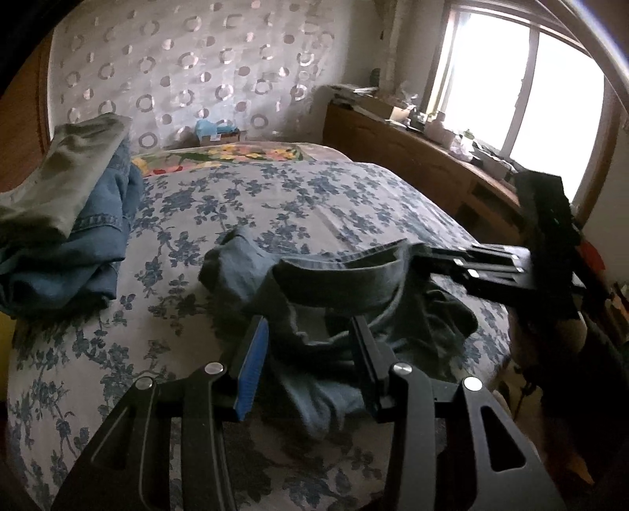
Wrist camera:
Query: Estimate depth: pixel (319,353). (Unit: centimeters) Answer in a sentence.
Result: Pixel (319,353) lies at roughly 13.6 centimeters from the camera.
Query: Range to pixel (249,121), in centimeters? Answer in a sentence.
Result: Seen from the camera, pixel (249,121) lies at a depth of 169.5 centimeters.
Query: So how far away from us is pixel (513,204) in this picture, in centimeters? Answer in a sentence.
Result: From where the picture was taken, pixel (513,204) is about 92.9 centimeters away.
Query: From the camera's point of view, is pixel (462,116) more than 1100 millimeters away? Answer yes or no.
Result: Yes.
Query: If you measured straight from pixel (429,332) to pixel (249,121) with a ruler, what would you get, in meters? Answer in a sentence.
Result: The Euclidean distance from pixel (429,332) to pixel (249,121) measures 2.046 meters.
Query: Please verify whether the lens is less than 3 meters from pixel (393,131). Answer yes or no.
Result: Yes.
